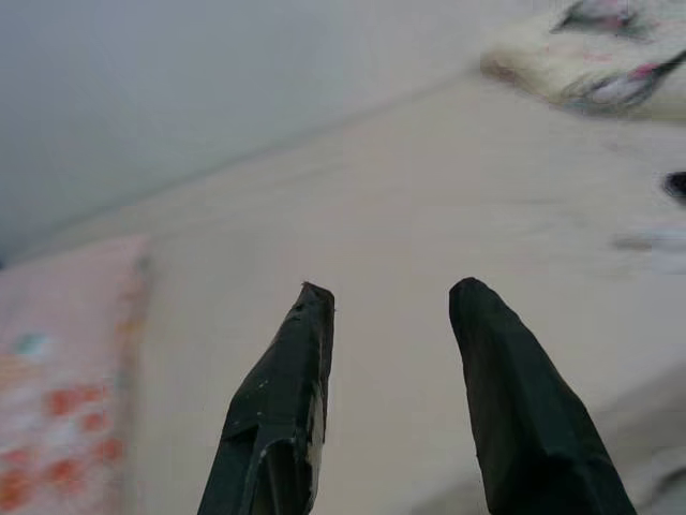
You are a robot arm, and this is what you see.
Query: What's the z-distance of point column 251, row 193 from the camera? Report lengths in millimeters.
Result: 921 millimeters
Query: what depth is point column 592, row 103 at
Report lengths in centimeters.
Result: 87.1 centimeters
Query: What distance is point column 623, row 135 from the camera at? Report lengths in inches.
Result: 32.0 inches
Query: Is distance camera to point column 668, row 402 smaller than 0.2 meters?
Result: no
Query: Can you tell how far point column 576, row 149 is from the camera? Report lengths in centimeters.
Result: 81.8 centimeters
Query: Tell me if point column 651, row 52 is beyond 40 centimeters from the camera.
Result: yes
